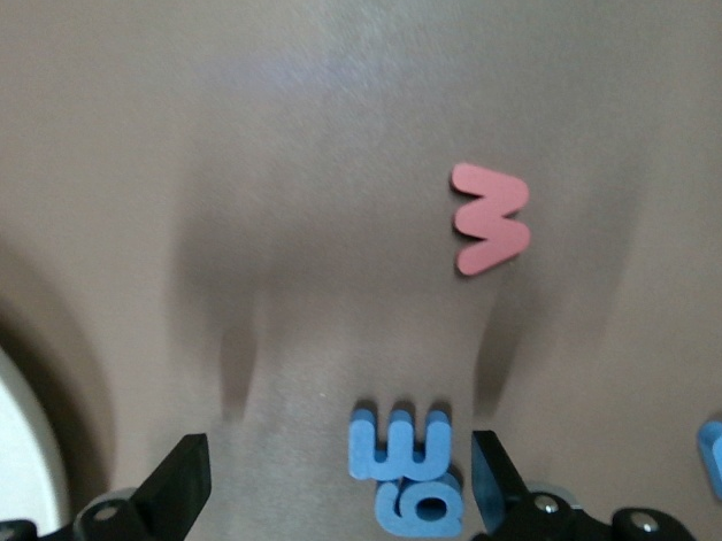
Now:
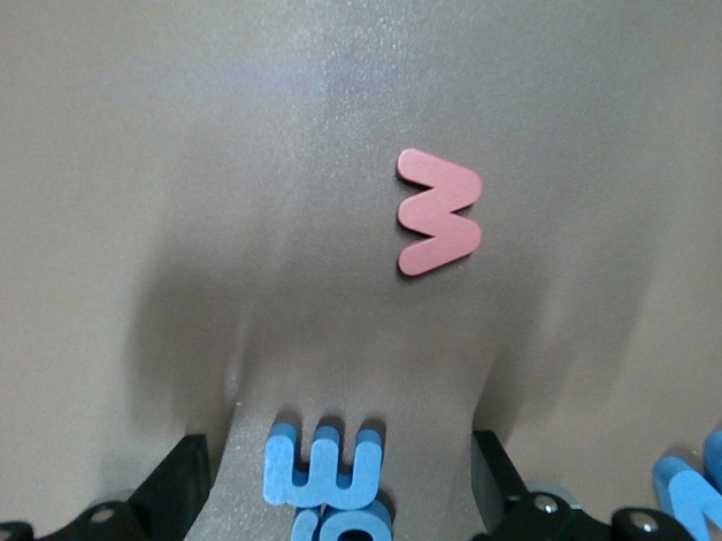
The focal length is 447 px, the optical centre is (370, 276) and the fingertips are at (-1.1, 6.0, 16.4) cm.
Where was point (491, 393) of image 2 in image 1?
[544, 373]
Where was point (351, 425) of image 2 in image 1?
[421, 408]
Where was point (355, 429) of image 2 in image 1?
[425, 411]
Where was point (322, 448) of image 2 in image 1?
[399, 429]
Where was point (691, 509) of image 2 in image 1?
out of view
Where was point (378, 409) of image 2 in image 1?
[444, 392]
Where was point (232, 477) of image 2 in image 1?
[320, 458]
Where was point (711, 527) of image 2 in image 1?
out of view
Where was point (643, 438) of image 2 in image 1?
[686, 405]
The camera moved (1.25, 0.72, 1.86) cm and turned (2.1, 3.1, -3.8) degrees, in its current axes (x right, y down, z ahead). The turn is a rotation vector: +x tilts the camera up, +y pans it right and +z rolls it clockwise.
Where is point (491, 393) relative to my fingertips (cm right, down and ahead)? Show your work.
Match in image 1: (544, 373)
Lens distortion: small
Corrected for the turn = (544, 373) rotated by (-2.1, -3.1, 3.8) degrees = (511, 399)
Disparity in x = 511 − 491 = 20 px
Pixels from centre = 511 − 370 = 141 px
Depth = (focal length × move right − pixels from centre × move ahead) ÷ disparity = (447 × 1.25 − 141 × 1.86) ÷ 20 = (558.75 − 262.26) ÷ 20 = 296.49 ÷ 20 = 14.8 cm
Right of the camera = (x − centre x) × depth ÷ focal length = (491 − 370) × 14.8 ÷ 447 = 4.0 cm
Down from the camera = (y − centre y) × depth ÷ focal length = (393 − 276) × 14.8 ÷ 447 = 3.9 cm
From the fingertips = (right, down, depth) − fingertips = (4.0, 3.9, 14.8) − (-1.1, 6.0, 16.4) = (5.1, -2.1, -1.6) cm
Would closing now pinch that exact spot? no
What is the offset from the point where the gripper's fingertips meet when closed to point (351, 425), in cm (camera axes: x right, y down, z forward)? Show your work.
Match in image 1: (421, 408)
Lens distortion: small
Corrected for the turn = (421, 408) rotated by (-2.1, -3.1, 3.8) degrees = (388, 428)
Disparity in x = 388 − 351 = 37 px
Pixels from centre = 388 − 370 = 18 px
Depth = (focal length × move right − pixels from centre × move ahead) ÷ disparity = (447 × 1.25 − 18 × 1.86) ÷ 37 = (558.75 − 33.48) ÷ 37 = 525.27 ÷ 37 = 14.2 cm
Right of the camera = (x − centre x) × depth ÷ focal length = (351 − 370) × 14.2 ÷ 447 = -0.6 cm
Down from the camera = (y − centre y) × depth ÷ focal length = (425 − 276) × 14.2 ÷ 447 = 4.7 cm
From the fingertips = (right, down, depth) − fingertips = (-0.6, 4.7, 14.2) − (-1.1, 6.0, 16.4) = (0.5, -1.3, -2.2) cm
Would closing now pinch that exact spot? maybe
